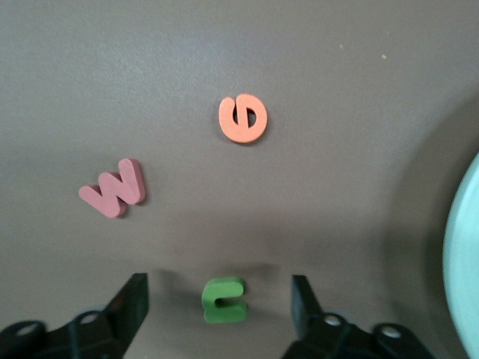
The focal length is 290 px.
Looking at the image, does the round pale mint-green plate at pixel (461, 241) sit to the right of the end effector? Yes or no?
yes
